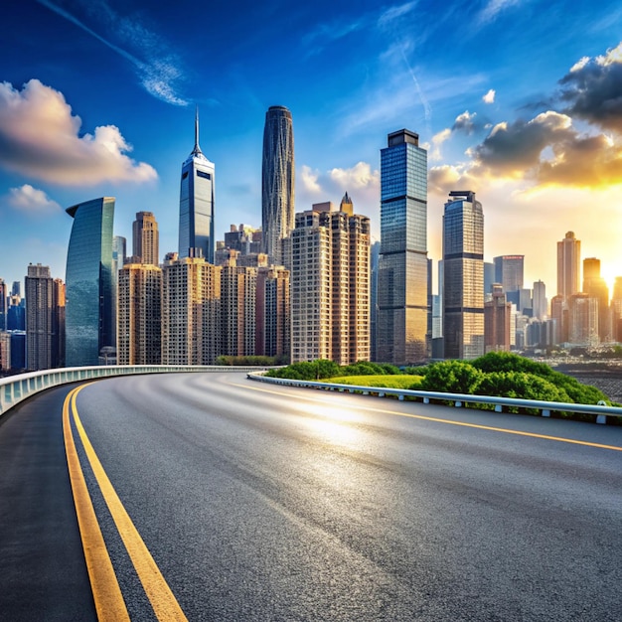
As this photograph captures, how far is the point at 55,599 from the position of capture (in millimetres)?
3328

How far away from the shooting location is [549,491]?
567 cm

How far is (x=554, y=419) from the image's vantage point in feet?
38.8

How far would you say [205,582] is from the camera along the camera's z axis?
352 centimetres

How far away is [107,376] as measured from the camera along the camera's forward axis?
36750 millimetres

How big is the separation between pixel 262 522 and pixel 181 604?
1541 mm

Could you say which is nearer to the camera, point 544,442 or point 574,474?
point 574,474

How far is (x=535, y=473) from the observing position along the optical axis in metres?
6.52

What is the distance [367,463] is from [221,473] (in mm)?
2016

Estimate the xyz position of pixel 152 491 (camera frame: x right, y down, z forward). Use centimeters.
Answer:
(-183, 208, 589)

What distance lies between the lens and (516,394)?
20.9 metres

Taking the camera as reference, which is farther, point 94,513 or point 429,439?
point 429,439

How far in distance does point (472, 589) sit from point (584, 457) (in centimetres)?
511

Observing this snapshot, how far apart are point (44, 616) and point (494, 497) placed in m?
4.28

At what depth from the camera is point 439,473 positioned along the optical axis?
6.52 meters

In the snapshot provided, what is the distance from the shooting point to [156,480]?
21.0ft

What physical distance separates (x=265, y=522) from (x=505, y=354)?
43.0 m

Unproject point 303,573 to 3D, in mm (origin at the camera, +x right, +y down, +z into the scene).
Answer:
(-53, 1869, 3631)

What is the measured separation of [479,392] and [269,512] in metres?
20.1

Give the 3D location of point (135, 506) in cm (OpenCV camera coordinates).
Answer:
(-183, 204, 533)

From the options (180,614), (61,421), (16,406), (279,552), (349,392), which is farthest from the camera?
(349,392)

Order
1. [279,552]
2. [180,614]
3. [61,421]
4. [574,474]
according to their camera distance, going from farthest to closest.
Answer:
[61,421], [574,474], [279,552], [180,614]

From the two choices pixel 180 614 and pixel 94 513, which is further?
pixel 94 513
